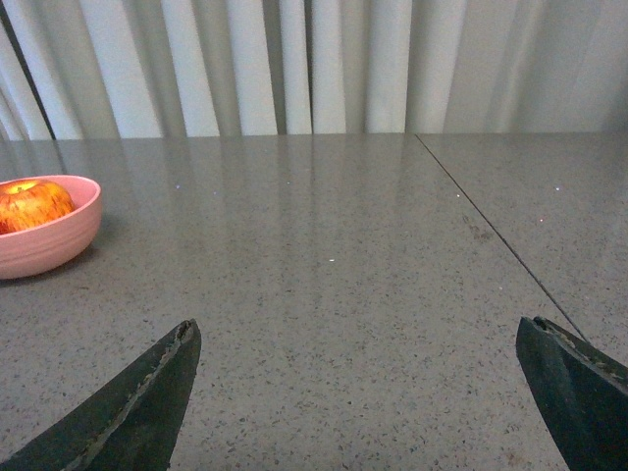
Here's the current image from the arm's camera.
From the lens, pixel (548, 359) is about nine centimetres away.
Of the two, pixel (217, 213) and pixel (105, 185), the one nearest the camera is pixel (217, 213).
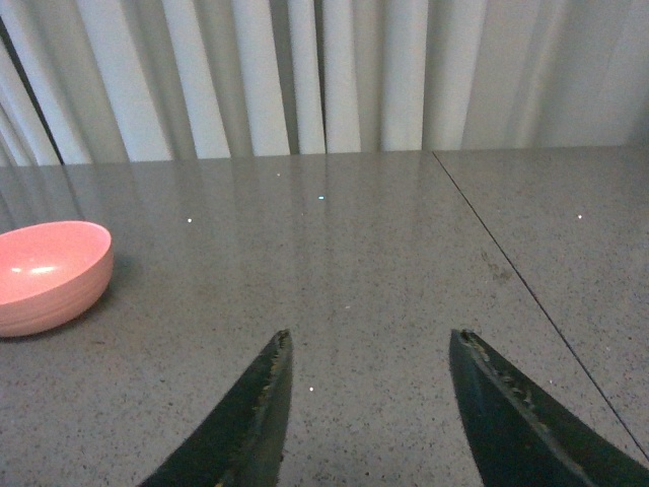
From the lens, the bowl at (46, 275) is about forty centimetres away.
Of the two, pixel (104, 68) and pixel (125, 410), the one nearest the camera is pixel (125, 410).
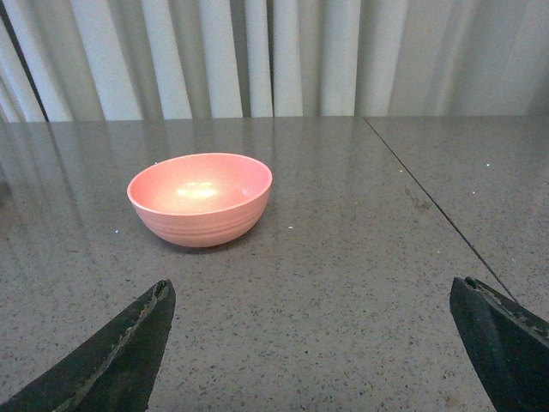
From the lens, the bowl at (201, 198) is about thirty-eight centimetres away.
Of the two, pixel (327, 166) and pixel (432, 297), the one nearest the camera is pixel (432, 297).
